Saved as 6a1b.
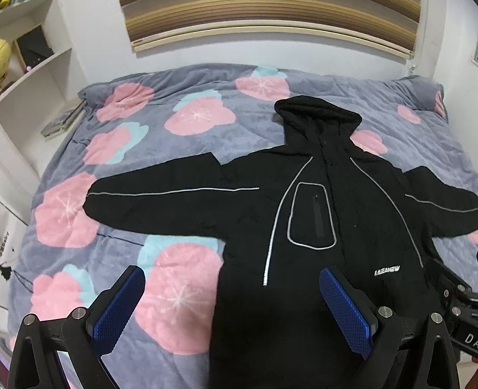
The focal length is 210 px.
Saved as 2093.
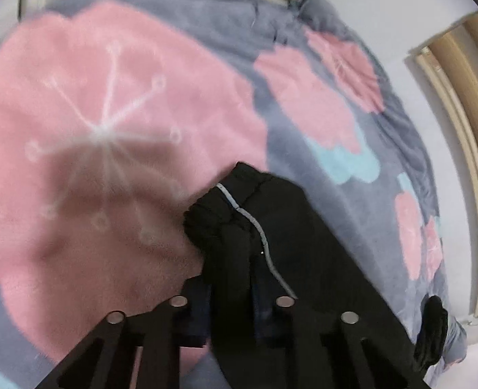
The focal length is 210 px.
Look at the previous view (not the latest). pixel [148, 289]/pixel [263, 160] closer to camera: pixel [148, 289]
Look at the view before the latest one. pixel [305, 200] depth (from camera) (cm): 45
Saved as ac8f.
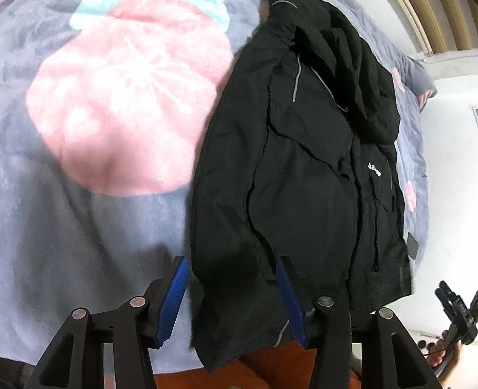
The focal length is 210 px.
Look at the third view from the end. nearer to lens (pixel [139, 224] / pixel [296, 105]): pixel [139, 224]
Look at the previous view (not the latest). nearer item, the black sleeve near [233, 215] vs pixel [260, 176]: black sleeve near [233, 215]
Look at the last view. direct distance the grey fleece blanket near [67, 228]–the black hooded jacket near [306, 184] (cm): 22
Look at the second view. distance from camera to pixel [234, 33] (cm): 20
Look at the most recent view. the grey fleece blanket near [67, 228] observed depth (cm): 11
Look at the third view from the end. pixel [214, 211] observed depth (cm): 42
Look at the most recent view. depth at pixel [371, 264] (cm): 31
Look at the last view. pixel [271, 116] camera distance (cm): 19
